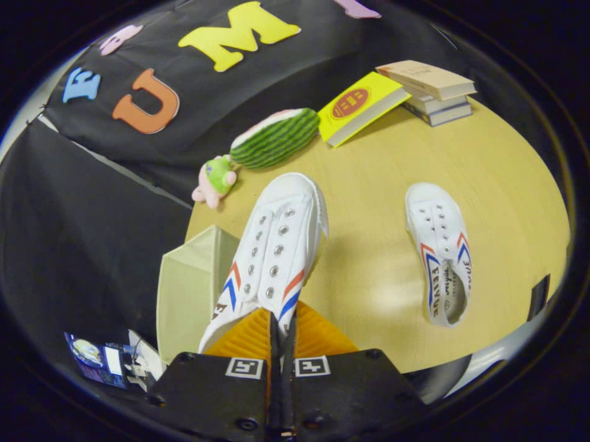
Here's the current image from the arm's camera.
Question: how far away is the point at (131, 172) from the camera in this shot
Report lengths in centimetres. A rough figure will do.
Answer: Looks like 76 cm.

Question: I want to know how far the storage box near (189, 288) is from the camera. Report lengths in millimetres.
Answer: Maybe 348 mm.

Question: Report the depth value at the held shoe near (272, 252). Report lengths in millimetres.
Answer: Roughly 143 mm from the viewpoint.

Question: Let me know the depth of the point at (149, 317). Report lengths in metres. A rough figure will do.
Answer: The camera is 0.74 m from the point at (149, 317).

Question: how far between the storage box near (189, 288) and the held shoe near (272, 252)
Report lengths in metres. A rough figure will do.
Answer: The distance is about 0.32 m.

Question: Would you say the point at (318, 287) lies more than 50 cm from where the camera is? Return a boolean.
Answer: false

